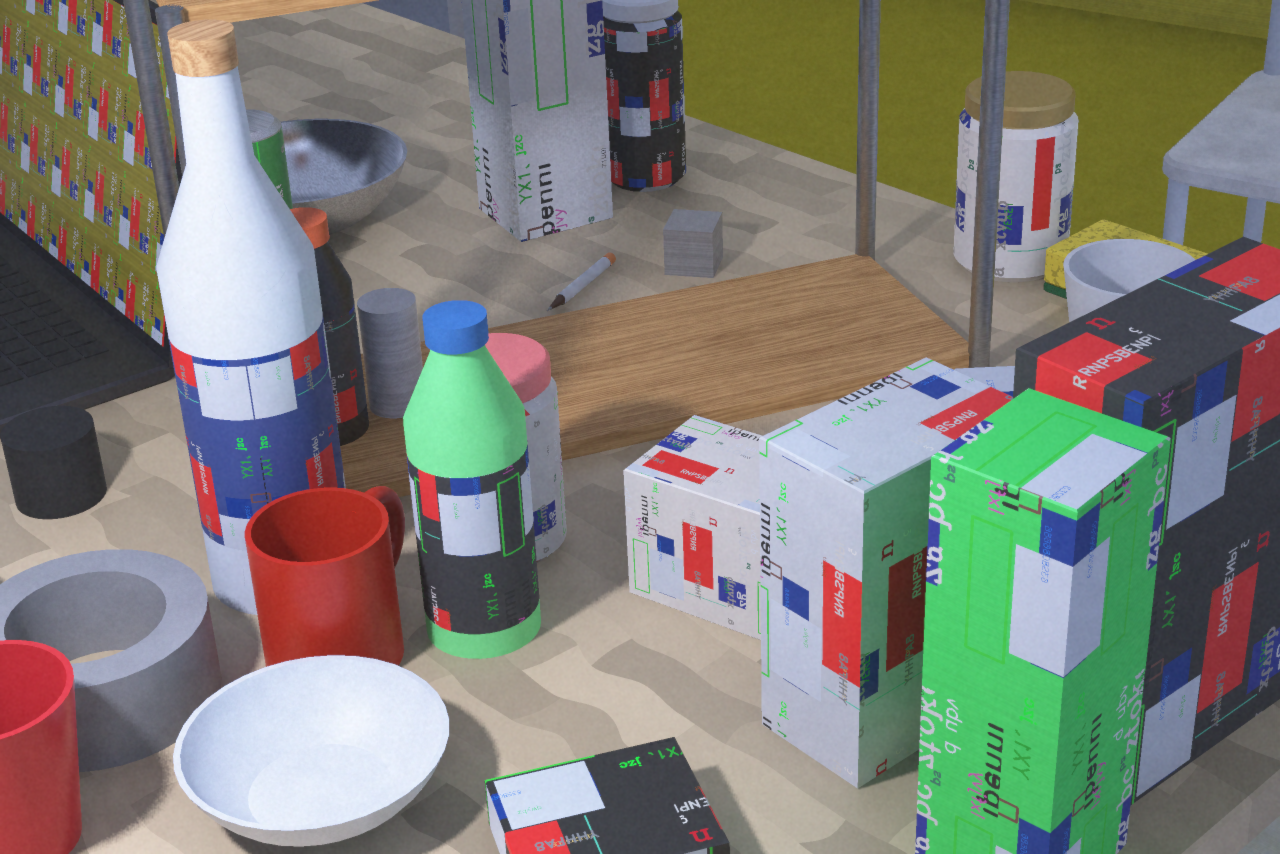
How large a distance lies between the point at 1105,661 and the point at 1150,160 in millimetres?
3260

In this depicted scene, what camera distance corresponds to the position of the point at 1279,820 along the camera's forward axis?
224.5 cm

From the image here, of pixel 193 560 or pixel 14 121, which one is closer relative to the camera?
pixel 193 560

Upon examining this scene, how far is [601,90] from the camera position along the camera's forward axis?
139.8 cm

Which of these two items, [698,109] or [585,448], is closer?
[585,448]

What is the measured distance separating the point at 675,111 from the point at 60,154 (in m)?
0.435

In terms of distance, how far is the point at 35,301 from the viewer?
133.7 cm

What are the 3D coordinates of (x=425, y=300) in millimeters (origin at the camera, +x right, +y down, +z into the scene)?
(-144, -85, 1345)

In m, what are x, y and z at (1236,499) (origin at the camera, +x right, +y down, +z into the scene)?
(0.251, 0.031, 0.841)

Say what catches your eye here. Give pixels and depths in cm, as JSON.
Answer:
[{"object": "cylinder", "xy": [390, 349], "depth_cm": 116.2}, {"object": "bottle", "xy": [240, 318], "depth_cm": 94.8}]

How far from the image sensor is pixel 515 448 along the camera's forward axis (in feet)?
3.116

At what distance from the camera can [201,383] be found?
97.0cm

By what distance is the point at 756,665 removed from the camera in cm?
98.1

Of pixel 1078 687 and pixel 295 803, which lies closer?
pixel 1078 687

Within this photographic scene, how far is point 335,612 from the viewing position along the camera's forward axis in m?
0.948

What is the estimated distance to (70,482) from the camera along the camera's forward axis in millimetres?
1116

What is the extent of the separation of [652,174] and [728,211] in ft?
0.220

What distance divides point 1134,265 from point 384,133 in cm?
57.4
